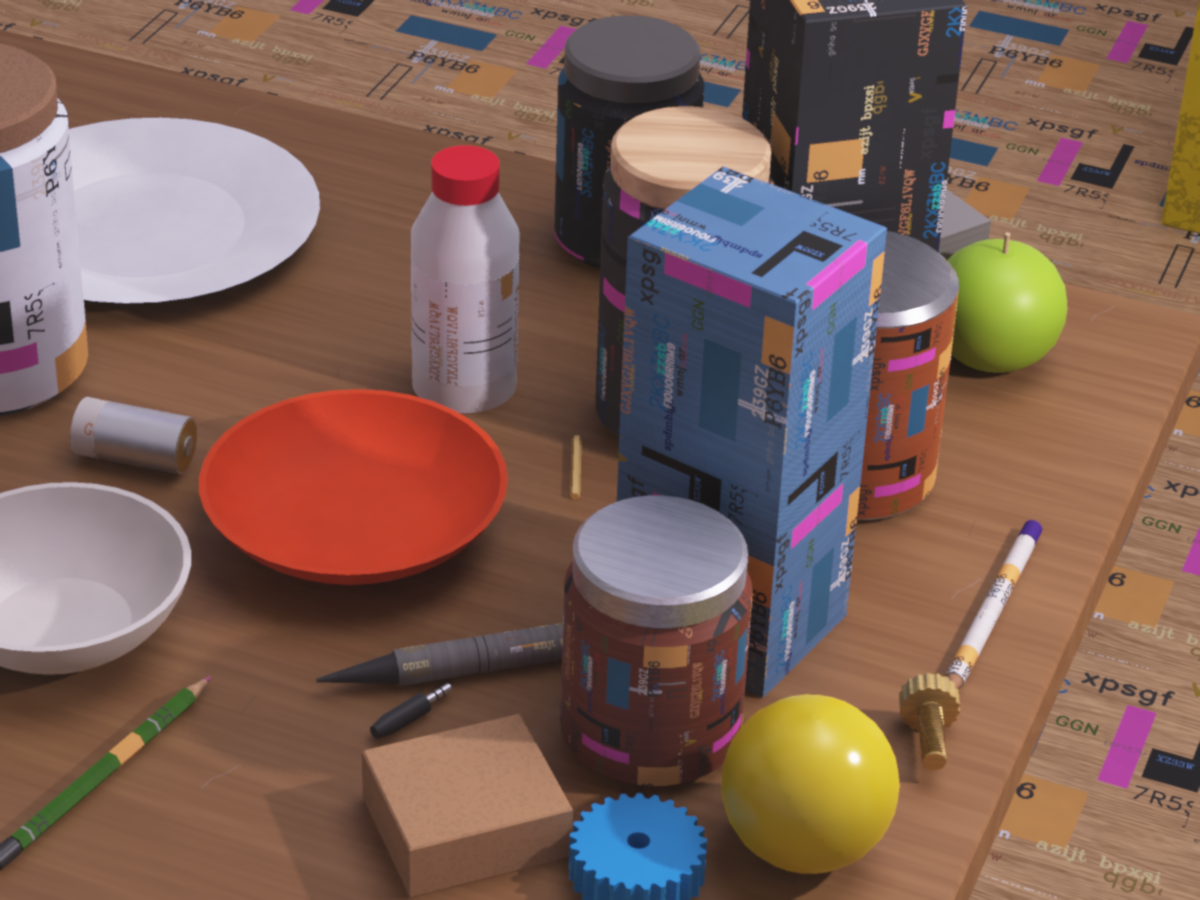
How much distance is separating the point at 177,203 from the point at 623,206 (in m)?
0.314

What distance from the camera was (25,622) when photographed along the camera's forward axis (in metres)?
1.212

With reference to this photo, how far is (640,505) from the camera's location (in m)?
1.136

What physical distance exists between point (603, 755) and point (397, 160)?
0.483 meters

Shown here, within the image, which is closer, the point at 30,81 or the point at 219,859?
the point at 219,859

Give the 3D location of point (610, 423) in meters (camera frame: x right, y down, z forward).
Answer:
(0.005, -0.012, 1.326)

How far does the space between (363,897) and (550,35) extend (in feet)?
8.540

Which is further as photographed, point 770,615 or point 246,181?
point 246,181

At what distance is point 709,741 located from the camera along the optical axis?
1.137 metres

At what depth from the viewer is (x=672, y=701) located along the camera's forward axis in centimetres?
111.6

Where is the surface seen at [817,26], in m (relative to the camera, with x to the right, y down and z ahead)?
(0.091, -0.177, 1.230)

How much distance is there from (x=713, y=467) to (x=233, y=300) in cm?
35.8

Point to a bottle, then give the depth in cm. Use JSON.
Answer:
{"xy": [465, 286], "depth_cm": 130.6}

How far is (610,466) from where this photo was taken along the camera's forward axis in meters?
1.317

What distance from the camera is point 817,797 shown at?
3.514 ft

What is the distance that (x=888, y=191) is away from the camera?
4.233 ft

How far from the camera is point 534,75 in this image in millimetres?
3528
